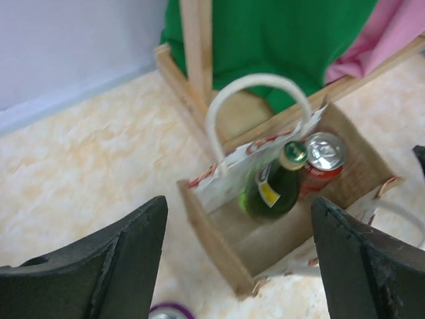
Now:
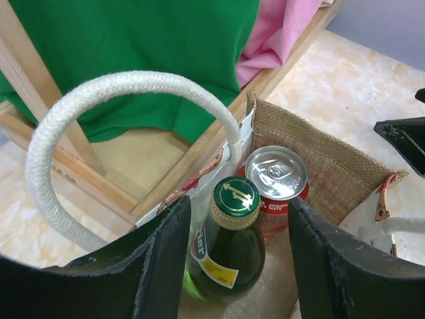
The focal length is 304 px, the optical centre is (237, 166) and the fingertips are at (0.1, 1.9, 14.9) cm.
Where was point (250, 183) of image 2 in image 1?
[306, 149]
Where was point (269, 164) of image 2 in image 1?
[321, 144]
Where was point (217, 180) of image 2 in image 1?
[287, 141]
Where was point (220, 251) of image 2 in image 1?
[274, 180]
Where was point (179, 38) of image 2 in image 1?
[295, 39]
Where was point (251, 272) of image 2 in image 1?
[285, 204]
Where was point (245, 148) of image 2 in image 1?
[311, 129]
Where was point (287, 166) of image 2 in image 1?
[333, 150]
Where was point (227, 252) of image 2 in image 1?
[278, 183]
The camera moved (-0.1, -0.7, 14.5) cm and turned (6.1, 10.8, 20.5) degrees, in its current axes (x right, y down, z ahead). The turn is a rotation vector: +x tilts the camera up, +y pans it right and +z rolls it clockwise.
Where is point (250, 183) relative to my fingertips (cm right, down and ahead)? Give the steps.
Match in image 1: (306, 149)
Lens distortion: small
Without the rotation = (306, 149) rotated by (-6.1, -10.8, -20.5) degrees = (244, 168)
Parallax in y = 168 - 183 = -15 px
Pixels from centre = 168 - 166 = 2 px
Depth = (focal length · move down - pixels from centre · move ahead) / parallax = (304 · (-0.7) - 2 · 14.5) / (-15) = (-212.8 - 29) / (-15) = -241.8 / (-15) = 16.1 cm
Right of the camera = (x - centre x) · depth / focal length = (250 - 237) · 16.1 / 304 = 0.7 cm
Down from the camera = (y - centre y) · depth / focal length = (183 - 166) · 16.1 / 304 = 0.9 cm
From the fingertips = (right, down, depth) - fingertips = (0.7, 0.9, 16.1) - (0.1, 1.9, 14.9) = (0.6, -1.0, 1.2) cm
Would the fingertips close on that exact spot? no
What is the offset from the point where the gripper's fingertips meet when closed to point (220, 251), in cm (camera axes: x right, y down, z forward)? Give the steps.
Match in image 1: (274, 180)
Lens distortion: small
Without the rotation = (274, 180) rotated by (-6.1, -10.8, -20.5) degrees = (226, 208)
Parallax in y = 208 - 251 = -43 px
Pixels from centre = 208 - 166 = 42 px
Depth = (focal length · move down - pixels from centre · move ahead) / parallax = (304 · (-0.7) - 42 · 14.5) / (-43) = (-212.8 - 609) / (-43) = -821.8 / (-43) = 19.1 cm
Right of the camera = (x - centre x) · depth / focal length = (220 - 237) · 19.1 / 304 = -1.1 cm
Down from the camera = (y - centre y) · depth / focal length = (251 - 166) · 19.1 / 304 = 5.3 cm
From the fingertips = (right, down, depth) - fingertips = (-1.1, 5.3, 19.1) - (0.1, 1.9, 14.9) = (-1.2, 3.4, 4.2) cm
Would the fingertips close on that exact spot? no
